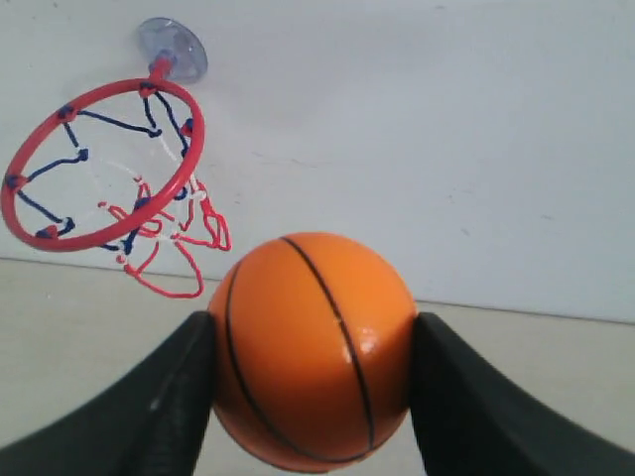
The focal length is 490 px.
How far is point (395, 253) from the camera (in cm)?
35.1
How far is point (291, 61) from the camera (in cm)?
24.7
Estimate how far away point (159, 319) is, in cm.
44.1
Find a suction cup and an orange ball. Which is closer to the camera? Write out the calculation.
Suction cup: pixel (164, 39), depth ≈ 25.2 cm
Orange ball: pixel (314, 314), depth ≈ 10.6 cm
Depths: 10.6 < 25.2
Closer: orange ball
